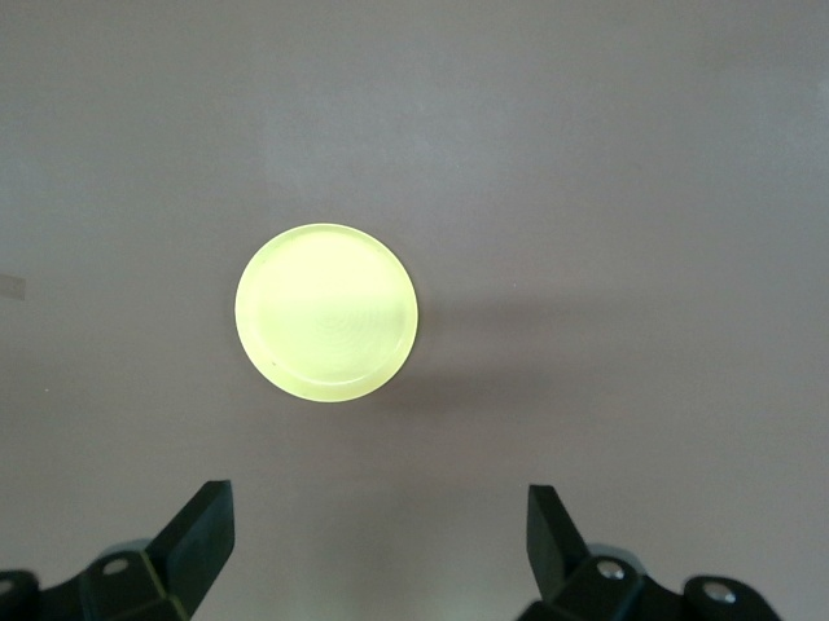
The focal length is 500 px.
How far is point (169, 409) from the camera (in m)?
0.547
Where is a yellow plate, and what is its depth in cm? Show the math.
Location: (327, 303)
Edge pixels: (236, 313), (417, 313)
Size in the image = 417 - 236 = 181 px
True size ≈ 18.7 cm
Depth = focal length · true size / size in the image = 500 · 18.7 / 181 = 51.7 cm
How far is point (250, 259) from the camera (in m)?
0.517
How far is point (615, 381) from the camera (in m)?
0.537
